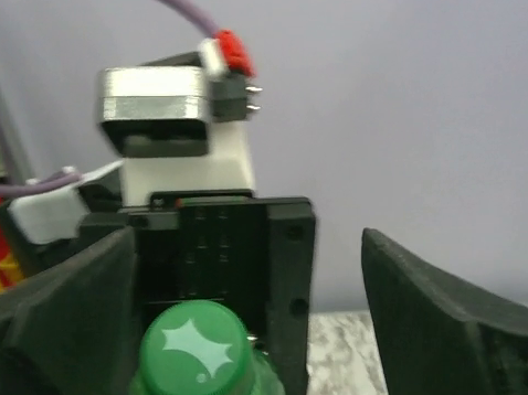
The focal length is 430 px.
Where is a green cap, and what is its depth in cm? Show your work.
Pixel: (196, 359)
Opposite edges: (146, 389), (246, 337)
Size in pixels = √((246 - 146)² + (389 - 337)²) = 113 px
Real size ≈ 2.8 cm
Distance from the camera = focal length · real size / size in pixels = 430 · 2.8 / 113 = 10.7 cm
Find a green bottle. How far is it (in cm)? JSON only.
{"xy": [203, 388], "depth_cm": 10.5}
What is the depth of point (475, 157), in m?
0.70
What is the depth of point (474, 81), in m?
0.63
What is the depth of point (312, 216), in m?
0.19
